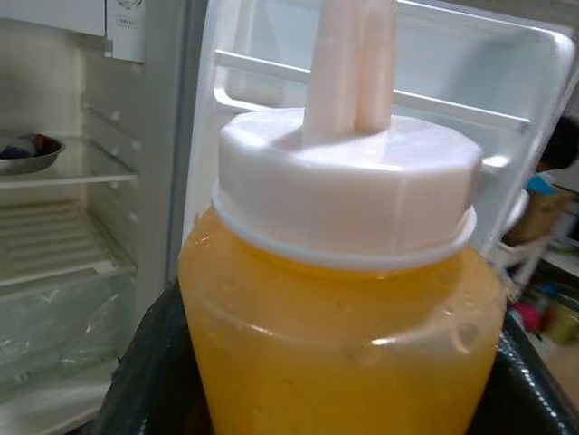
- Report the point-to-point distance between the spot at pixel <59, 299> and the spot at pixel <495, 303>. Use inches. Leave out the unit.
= 27.4
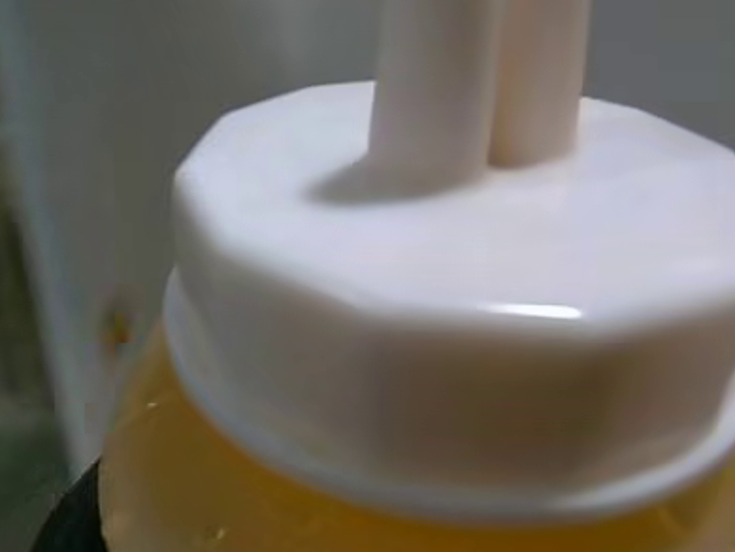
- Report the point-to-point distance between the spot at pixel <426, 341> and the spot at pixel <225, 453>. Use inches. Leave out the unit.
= 0.7
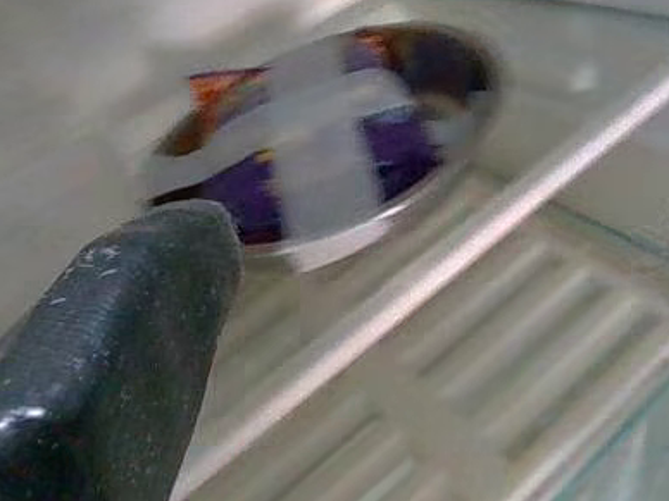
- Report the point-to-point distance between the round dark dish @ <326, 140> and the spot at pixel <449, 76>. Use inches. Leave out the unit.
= 2.6
